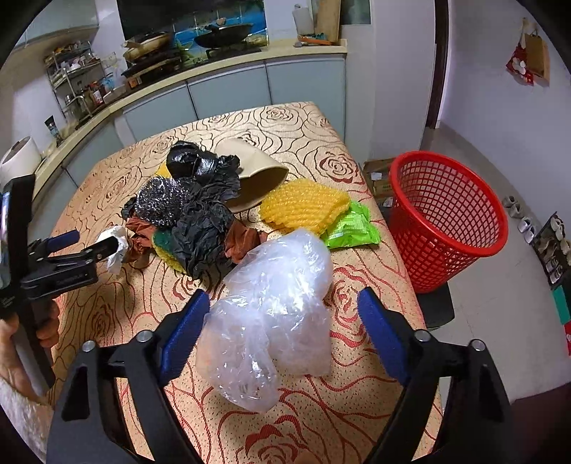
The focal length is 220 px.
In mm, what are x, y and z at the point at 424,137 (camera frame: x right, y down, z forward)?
(1286, -885, 1557)

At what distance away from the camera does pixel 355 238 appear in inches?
7.20

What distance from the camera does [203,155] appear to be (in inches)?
8.62

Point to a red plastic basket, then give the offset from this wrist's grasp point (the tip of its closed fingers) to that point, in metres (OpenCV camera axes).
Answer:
(445, 213), offset (0.311, -0.076, 0.208)

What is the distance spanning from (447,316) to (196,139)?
1.927 feet

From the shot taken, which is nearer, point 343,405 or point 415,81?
point 343,405

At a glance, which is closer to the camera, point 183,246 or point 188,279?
point 183,246

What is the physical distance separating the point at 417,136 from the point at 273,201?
1036 mm

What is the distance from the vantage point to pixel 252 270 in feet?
0.388

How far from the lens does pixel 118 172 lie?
1.221 feet

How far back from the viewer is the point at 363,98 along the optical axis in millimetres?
786

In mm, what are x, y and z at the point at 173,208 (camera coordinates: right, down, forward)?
(-95, -22, 173)

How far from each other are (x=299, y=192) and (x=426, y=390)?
0.596ft

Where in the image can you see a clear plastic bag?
(274, 314)

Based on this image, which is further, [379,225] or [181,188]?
[379,225]

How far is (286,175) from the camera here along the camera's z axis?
0.230 m

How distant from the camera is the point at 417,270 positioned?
27.6 cm

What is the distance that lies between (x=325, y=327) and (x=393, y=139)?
1034 millimetres

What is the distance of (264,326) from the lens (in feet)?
0.316
